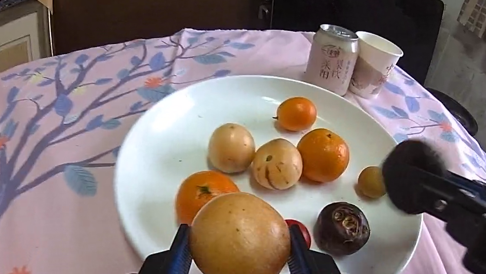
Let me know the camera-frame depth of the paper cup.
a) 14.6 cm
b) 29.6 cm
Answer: b
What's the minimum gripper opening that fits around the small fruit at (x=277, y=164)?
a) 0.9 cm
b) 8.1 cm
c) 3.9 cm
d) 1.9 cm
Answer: c
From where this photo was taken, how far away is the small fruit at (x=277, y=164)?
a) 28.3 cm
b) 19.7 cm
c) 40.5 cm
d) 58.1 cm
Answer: b
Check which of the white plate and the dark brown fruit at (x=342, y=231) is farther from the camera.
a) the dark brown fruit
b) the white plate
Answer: b
